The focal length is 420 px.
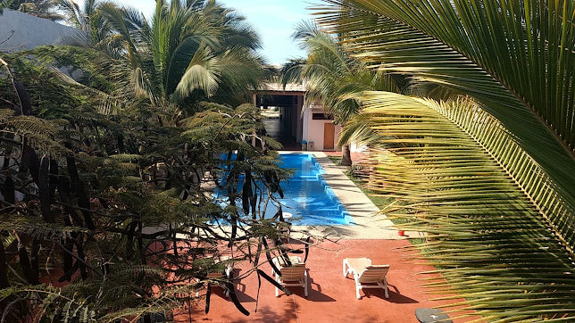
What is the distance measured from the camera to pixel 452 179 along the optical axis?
202 cm

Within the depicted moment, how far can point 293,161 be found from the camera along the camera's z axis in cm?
2333

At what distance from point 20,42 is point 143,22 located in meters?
3.10

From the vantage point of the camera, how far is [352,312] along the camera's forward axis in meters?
6.59

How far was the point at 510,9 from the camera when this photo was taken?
1560mm

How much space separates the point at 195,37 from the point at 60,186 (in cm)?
638

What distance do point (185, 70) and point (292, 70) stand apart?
529 inches

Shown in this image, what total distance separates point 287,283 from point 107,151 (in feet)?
12.9

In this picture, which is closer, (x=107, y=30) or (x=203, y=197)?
(x=203, y=197)

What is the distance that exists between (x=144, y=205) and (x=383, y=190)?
185 cm

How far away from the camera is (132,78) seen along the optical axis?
24.1 ft

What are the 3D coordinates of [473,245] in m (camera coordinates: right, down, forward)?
(0.82, 0.37, 1.84)

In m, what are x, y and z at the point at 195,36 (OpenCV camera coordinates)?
(-1.92, -2.63, 8.75)

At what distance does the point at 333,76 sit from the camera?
14.0m

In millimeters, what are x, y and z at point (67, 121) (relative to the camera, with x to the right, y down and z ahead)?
(-1995, -360, 3783)

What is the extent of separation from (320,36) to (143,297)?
1247cm

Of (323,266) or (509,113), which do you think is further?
(323,266)

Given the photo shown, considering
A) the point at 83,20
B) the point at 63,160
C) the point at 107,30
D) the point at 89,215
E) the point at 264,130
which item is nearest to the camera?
the point at 89,215

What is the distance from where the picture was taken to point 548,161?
5.20ft

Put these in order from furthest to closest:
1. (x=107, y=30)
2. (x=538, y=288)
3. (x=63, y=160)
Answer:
(x=107, y=30), (x=63, y=160), (x=538, y=288)

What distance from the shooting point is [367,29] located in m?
2.07

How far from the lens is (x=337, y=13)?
205 cm
